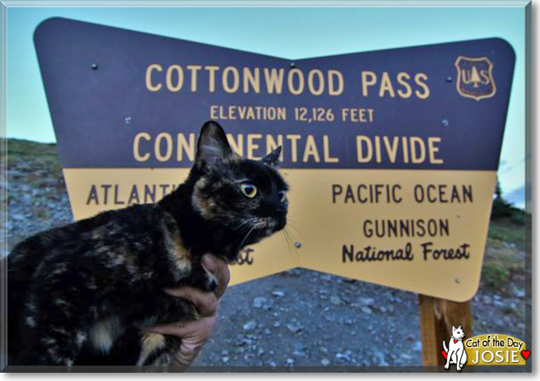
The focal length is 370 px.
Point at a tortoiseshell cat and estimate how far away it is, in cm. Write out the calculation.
Position in the image: (137, 264)
Edge pixels: (7, 351), (279, 151)
Span in the image = sqrt((279 - 7)^2 + (351 - 151)^2) = 338 px
Physical span: about 38.0 cm
Distance = focal length * physical span / span in the image = 370 * 38.0 / 338 = 41.6 cm
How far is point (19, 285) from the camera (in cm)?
41.8
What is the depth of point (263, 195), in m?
0.464
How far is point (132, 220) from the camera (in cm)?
43.6
